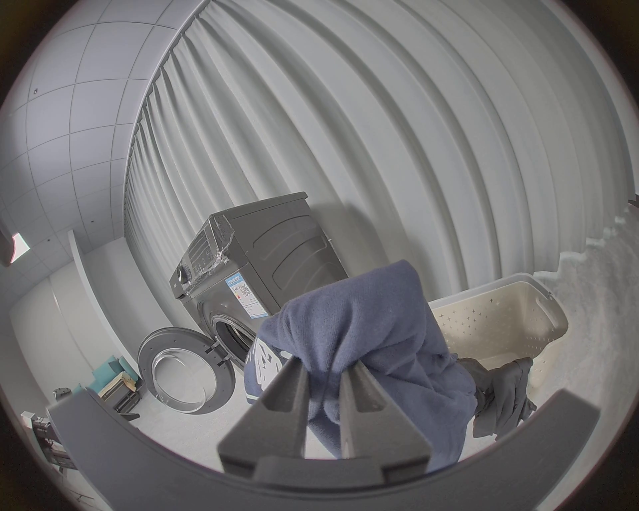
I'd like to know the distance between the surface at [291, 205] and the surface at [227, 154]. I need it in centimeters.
About 72 centimeters
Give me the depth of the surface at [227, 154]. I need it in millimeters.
About 864 millimeters
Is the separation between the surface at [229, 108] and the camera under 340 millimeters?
No
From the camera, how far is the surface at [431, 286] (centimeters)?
About 76 centimeters
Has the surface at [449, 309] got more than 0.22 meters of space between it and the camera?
Yes
